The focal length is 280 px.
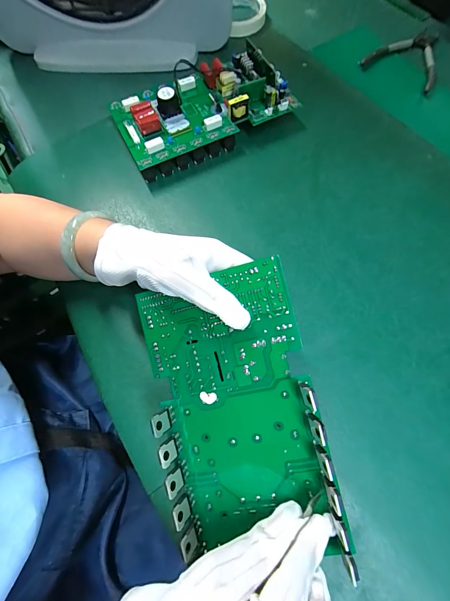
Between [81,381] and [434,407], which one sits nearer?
[434,407]

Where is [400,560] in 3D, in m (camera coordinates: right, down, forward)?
(0.147, 0.218, 0.235)

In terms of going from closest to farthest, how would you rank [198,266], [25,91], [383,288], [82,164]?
[198,266], [383,288], [82,164], [25,91]

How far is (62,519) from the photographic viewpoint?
29.1cm

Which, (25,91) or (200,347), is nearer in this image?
(200,347)

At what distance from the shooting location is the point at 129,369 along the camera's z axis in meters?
0.29

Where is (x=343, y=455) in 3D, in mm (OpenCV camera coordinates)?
(109, 143, 258)

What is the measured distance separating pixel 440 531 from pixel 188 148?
467mm

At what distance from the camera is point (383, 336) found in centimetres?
29.6

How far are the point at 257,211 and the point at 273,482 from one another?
0.940 feet

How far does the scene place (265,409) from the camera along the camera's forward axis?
223 mm

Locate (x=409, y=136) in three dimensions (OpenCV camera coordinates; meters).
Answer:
(0.263, -0.234, 0.399)

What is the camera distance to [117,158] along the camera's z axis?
37.5cm

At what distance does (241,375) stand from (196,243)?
0.11m

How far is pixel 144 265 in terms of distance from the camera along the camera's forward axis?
8.57 inches

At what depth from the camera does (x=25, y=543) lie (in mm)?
226

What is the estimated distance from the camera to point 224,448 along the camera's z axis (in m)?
0.23

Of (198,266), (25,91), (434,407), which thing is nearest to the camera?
(198,266)

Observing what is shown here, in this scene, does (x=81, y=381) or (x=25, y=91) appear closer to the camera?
(x=81, y=381)

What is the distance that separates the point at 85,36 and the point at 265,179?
0.35m

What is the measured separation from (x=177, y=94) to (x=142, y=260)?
0.822ft

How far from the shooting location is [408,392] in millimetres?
276

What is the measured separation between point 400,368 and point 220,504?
0.704ft
